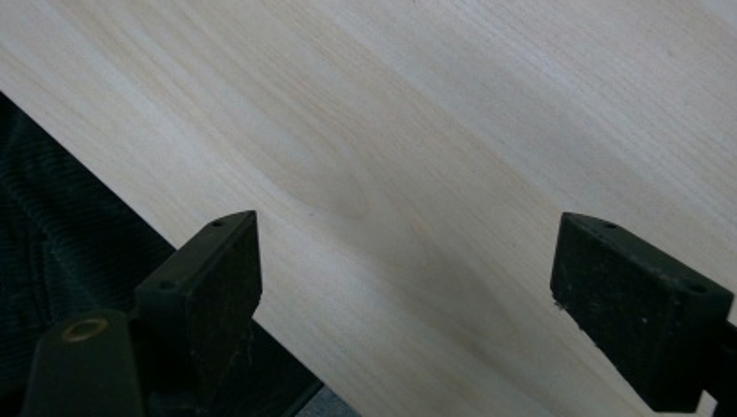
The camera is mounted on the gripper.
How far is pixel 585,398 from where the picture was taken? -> 6 inches
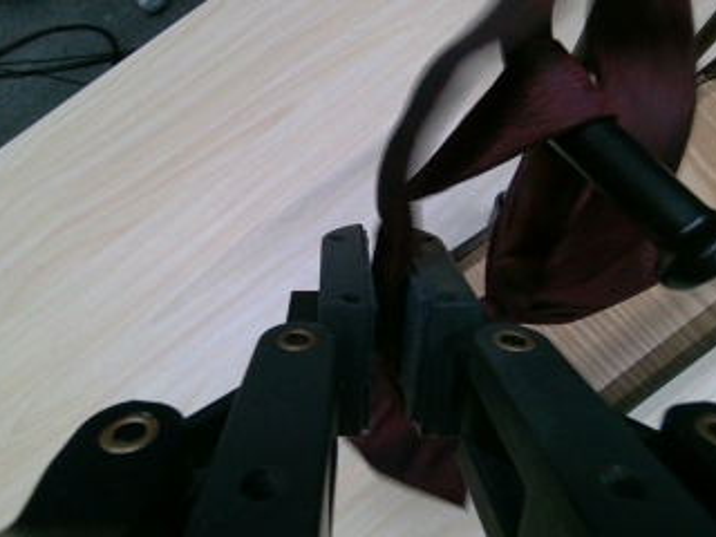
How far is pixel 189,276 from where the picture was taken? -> 11 inches
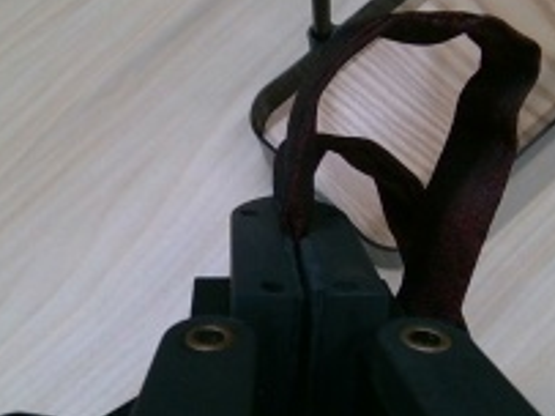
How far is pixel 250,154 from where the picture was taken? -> 12 inches
